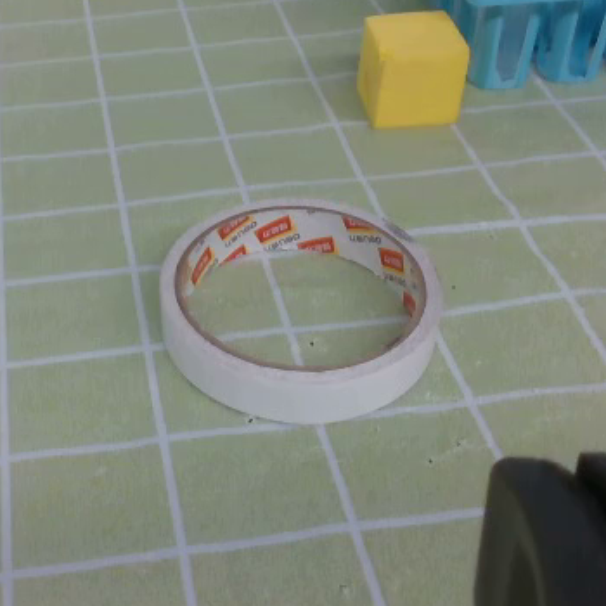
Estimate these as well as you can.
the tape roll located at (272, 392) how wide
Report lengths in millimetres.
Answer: That'd be about 92 millimetres.
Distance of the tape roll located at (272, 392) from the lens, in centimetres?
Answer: Depth: 33.1 centimetres.
